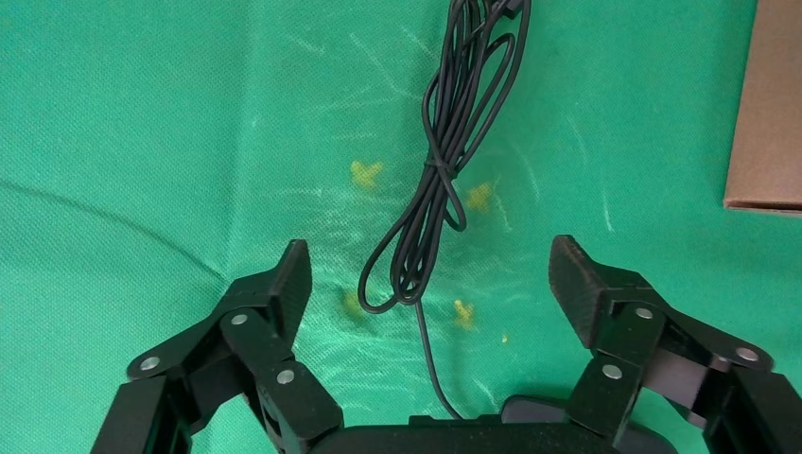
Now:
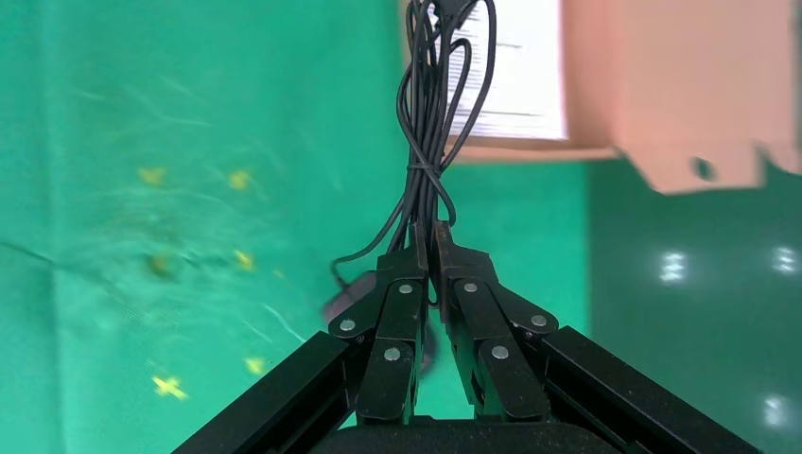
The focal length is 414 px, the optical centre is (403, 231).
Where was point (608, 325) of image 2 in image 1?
out of view
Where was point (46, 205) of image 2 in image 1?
[227, 200]
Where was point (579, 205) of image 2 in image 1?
out of view
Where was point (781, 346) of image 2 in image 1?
out of view
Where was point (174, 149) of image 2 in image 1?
[402, 139]
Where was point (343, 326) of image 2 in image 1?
on the gripper
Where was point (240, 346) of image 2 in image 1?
hidden
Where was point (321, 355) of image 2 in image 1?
on the gripper
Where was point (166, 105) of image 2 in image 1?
[404, 70]
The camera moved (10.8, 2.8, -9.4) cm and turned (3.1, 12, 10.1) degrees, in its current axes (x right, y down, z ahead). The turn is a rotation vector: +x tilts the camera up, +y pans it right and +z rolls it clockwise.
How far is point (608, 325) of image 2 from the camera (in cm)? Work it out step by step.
Same point in image 1: out of view, so can't triangulate
Depth by eye: about 42.0 cm
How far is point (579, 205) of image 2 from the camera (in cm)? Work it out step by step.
Same point in image 1: out of view, so can't triangulate
Depth by eye: about 40.3 cm
